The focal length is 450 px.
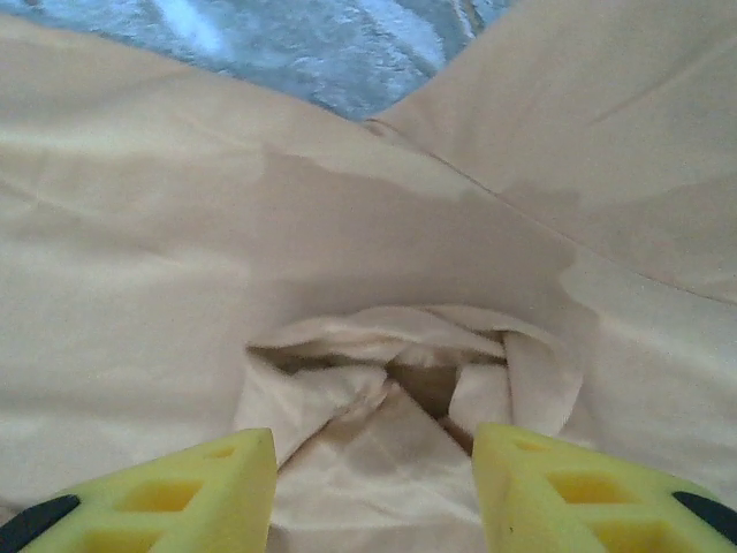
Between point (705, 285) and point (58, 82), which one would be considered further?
point (58, 82)

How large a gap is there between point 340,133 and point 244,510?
12.1 centimetres

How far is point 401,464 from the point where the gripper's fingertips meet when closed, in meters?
0.050

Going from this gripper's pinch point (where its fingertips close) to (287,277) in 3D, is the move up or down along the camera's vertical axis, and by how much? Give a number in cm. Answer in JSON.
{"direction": "up", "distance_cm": 3.5}

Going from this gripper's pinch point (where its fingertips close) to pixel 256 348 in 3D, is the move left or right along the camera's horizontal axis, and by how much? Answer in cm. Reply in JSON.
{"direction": "left", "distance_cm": 3.9}

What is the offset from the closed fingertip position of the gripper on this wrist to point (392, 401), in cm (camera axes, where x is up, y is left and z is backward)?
(-0.4, -0.6, -5.0)

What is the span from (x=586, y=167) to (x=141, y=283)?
164mm

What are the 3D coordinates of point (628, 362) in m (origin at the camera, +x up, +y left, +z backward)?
(-0.028, -0.086, -0.148)

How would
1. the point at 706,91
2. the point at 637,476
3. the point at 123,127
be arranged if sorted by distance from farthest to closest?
1. the point at 123,127
2. the point at 706,91
3. the point at 637,476

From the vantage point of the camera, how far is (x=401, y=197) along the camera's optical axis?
6.09 inches

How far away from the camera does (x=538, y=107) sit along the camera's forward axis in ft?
0.483

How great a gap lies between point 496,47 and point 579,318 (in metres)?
0.094

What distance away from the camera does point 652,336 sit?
14.7cm

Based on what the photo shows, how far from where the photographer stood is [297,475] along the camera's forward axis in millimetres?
144

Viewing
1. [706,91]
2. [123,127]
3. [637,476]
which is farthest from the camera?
[123,127]

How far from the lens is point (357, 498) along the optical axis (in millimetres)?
142

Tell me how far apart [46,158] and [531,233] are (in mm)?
182

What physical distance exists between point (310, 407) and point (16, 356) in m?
0.130

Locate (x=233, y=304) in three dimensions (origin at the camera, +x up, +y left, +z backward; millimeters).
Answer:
(-10, 50, -165)

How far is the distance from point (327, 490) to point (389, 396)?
0.118 feet

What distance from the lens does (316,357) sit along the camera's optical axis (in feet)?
0.487

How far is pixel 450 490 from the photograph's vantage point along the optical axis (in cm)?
13.5

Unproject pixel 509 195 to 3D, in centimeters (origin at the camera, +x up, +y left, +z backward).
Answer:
(2.7, -4.7, -15.0)

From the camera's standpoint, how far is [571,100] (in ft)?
0.478

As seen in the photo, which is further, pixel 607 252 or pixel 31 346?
pixel 31 346

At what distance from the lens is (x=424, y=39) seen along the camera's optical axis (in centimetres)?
15.1

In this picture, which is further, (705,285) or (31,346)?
(31,346)
